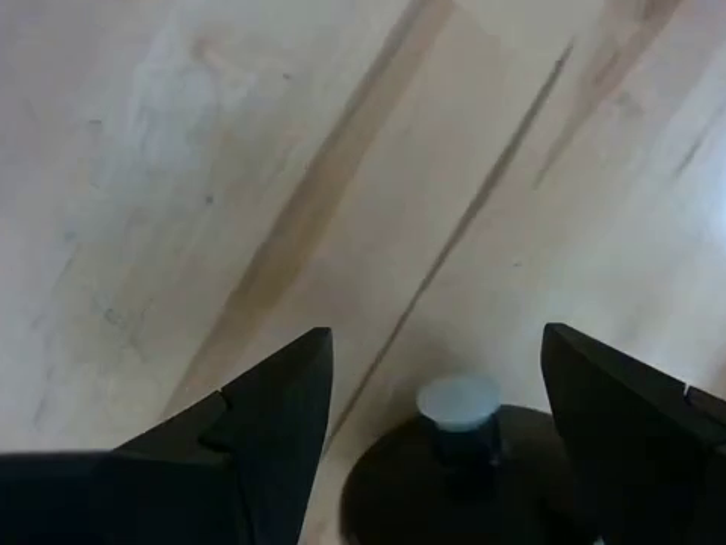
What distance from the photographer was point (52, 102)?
4.40 inches

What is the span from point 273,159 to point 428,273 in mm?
52

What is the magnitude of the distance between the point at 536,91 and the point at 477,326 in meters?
0.069

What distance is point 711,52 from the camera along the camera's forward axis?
0.142 meters

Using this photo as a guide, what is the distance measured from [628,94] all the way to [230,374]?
139 mm

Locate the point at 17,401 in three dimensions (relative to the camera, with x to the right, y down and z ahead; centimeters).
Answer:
(-8.2, 3.1, 12.4)

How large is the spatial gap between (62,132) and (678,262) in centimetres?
18.0

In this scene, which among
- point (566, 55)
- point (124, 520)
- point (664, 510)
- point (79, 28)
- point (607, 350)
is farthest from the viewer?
point (566, 55)

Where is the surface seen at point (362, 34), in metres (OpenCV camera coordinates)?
(0.000, -0.059, 0.121)

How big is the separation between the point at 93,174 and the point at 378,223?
0.068 metres

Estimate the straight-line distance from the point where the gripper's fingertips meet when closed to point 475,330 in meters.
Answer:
0.040

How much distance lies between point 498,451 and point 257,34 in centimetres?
11.6

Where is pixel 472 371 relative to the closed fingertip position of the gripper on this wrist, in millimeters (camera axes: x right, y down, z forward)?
(14, 13, 40)

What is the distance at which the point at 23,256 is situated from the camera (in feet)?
0.385

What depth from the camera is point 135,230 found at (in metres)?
0.121

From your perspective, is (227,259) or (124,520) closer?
(124,520)

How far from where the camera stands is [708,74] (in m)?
0.144

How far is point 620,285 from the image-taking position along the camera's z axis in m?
0.153

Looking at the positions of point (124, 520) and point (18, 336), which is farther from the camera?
point (18, 336)

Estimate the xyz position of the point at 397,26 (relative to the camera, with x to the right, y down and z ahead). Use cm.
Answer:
(0.9, -6.2, 12.3)

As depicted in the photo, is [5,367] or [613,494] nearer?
[613,494]

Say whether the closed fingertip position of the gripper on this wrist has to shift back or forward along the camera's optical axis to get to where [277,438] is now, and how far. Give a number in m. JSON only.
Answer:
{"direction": "back", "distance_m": 0.036}

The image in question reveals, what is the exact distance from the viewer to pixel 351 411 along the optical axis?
14.3cm

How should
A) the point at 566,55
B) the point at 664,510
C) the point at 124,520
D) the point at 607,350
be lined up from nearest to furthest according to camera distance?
the point at 124,520, the point at 664,510, the point at 607,350, the point at 566,55

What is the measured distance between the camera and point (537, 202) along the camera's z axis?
14.1 cm

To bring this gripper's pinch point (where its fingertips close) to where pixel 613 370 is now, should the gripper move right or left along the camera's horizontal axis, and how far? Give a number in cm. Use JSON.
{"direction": "right", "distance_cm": 2.2}

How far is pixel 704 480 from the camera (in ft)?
0.183
